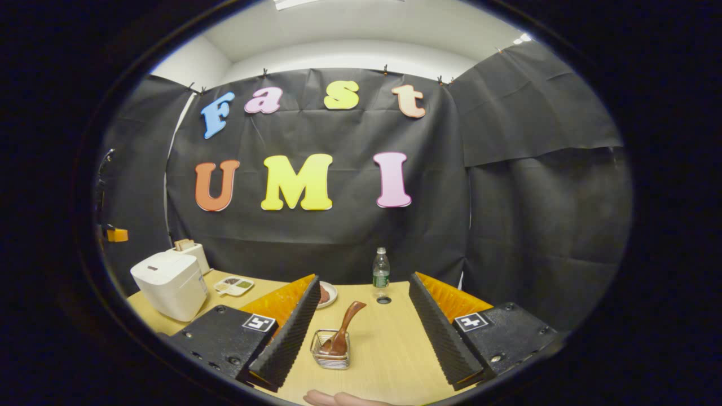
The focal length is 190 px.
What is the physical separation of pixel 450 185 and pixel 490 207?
10.91 inches

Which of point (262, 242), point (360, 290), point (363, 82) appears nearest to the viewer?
point (360, 290)

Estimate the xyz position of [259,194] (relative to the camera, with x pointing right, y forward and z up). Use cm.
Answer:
(-53.0, 83.4, 6.7)

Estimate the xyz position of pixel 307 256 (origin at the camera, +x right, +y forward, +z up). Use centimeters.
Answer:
(-27.8, 85.9, -29.1)

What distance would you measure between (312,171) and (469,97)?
3.665 ft

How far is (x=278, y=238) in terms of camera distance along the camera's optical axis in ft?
2.759

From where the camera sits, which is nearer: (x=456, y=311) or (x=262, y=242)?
(x=456, y=311)

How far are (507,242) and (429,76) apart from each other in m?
1.384

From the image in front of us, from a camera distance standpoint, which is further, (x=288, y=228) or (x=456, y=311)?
(x=288, y=228)

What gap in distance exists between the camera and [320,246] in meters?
0.870

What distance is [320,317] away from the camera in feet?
1.564

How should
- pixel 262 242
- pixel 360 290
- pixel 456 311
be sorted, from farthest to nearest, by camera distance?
1. pixel 262 242
2. pixel 360 290
3. pixel 456 311

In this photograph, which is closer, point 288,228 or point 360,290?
point 360,290

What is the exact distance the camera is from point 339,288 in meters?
0.692

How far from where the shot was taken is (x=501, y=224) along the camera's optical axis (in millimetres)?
718

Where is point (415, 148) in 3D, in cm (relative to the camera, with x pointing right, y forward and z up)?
(29.7, 93.6, 36.4)

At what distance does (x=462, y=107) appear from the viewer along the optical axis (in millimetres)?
893

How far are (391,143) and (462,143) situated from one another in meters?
0.482

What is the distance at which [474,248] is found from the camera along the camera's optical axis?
0.884 meters

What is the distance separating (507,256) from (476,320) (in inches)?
35.81

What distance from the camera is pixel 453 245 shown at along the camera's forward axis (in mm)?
948

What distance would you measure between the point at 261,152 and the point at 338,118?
47.3cm

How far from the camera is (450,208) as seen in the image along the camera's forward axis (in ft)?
3.117
